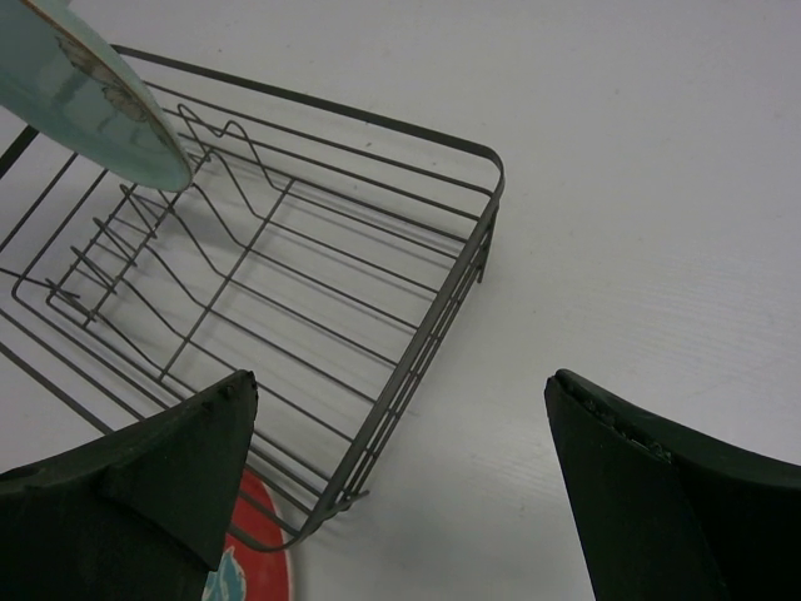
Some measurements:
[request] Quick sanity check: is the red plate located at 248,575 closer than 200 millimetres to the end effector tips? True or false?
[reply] false
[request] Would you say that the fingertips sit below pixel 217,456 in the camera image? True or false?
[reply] false
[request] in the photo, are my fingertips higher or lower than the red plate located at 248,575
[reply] higher
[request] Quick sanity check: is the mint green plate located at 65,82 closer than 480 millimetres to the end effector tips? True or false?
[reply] true
